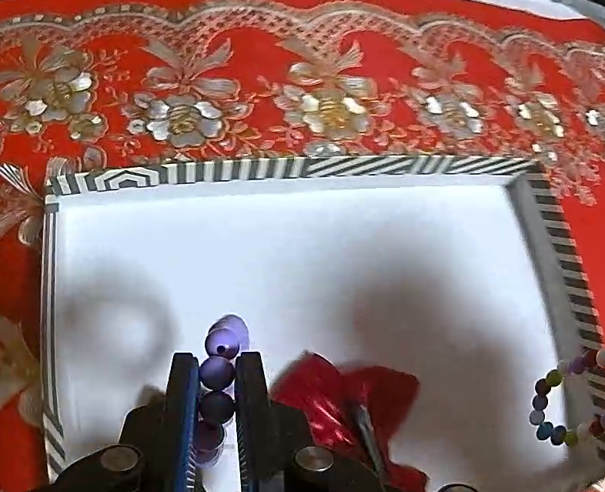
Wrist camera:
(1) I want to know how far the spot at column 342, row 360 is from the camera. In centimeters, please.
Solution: In camera coordinates, the spot at column 342, row 360 has a depth of 26.1 centimeters.
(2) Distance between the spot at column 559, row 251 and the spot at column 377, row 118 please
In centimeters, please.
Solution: The spot at column 377, row 118 lies at a distance from the spot at column 559, row 251 of about 16.6 centimeters.
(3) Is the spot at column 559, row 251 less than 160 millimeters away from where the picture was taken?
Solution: no
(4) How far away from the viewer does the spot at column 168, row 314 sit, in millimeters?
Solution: Relative to the camera, the spot at column 168, row 314 sits at a depth of 248 millimeters.
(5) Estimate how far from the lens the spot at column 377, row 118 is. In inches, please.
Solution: The estimated depth of the spot at column 377, row 118 from the camera is 13.5 inches.
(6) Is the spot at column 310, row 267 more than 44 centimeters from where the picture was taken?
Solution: no
